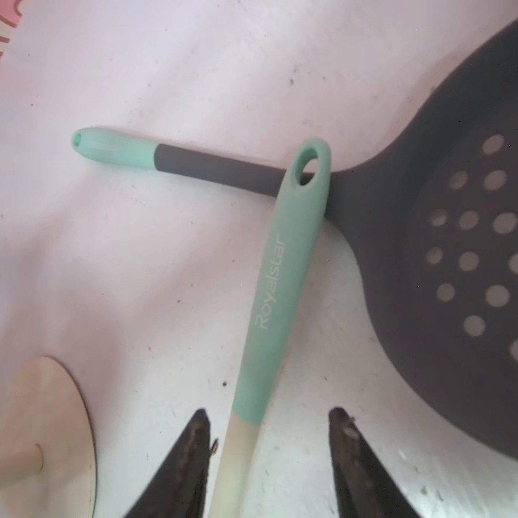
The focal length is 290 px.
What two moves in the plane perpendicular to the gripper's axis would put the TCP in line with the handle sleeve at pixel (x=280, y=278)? 0.4cm right, 2.9cm up
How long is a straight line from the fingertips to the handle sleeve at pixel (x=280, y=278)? 4.8cm
